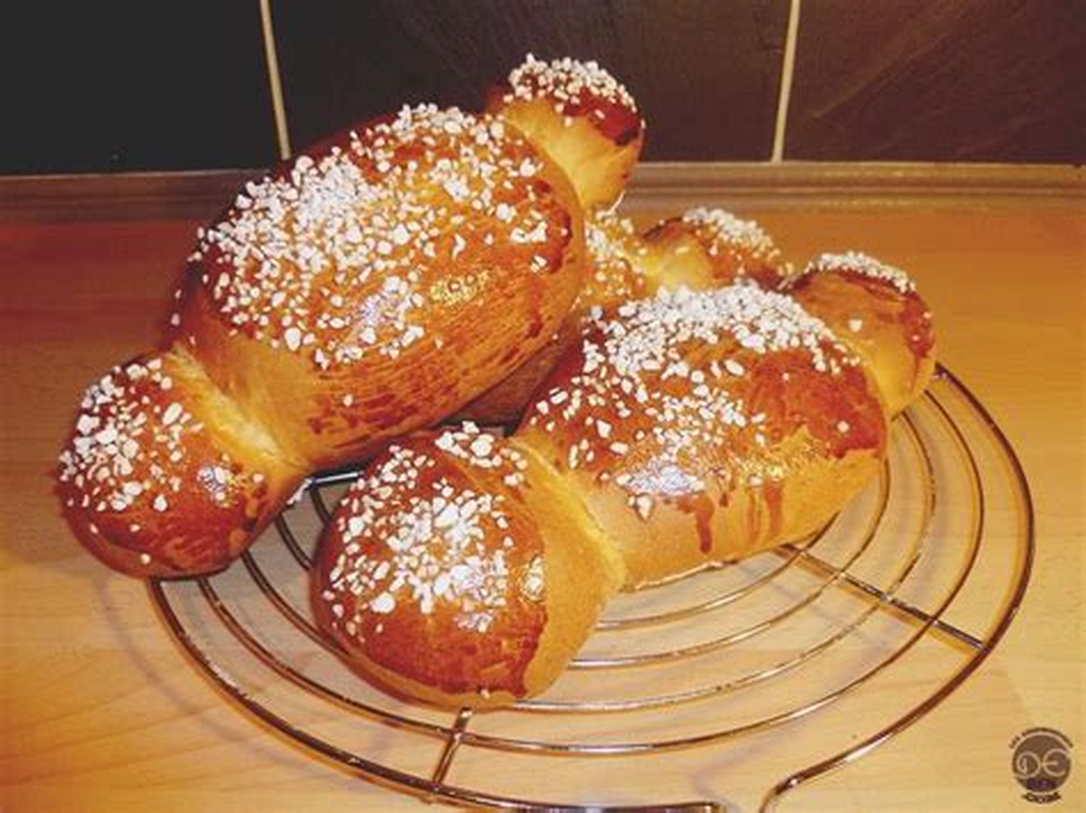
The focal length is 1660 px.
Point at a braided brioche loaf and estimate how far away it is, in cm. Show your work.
Pixel: (622, 468)
Edge pixels: (342, 646), (910, 285)
Size in the image = sqrt((910 - 342)^2 + (646 - 285)^2) = 673 px
Actual size: about 23.8 cm
Distance from the camera = focal length * actual size / size in the image = 1660 * 23.8 / 673 = 58.7 cm
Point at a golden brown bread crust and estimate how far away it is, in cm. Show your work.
Pixel: (365, 303)
Edge pixels: (90, 541), (612, 83)
Size in the image = sqrt((612 - 90)^2 + (541 - 83)^2) = 694 px
Actual size: about 25.2 cm
Distance from the camera = focal length * actual size / size in the image = 1660 * 25.2 / 694 = 60.3 cm
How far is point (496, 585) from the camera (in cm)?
54.5
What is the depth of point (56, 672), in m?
0.611
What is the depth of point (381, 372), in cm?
59.2
